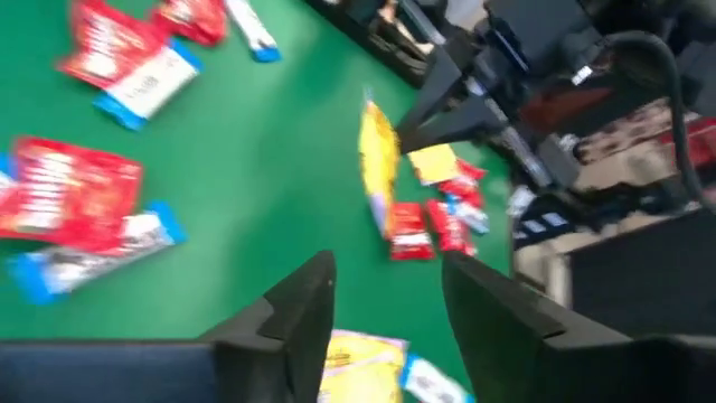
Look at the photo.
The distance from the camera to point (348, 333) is 13 inches.
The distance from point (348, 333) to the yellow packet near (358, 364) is 1 inch.
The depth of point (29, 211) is 9 inches.
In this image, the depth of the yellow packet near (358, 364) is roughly 13 inches.
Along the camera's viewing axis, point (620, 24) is 9 inches out.
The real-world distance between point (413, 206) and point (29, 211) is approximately 14 inches.
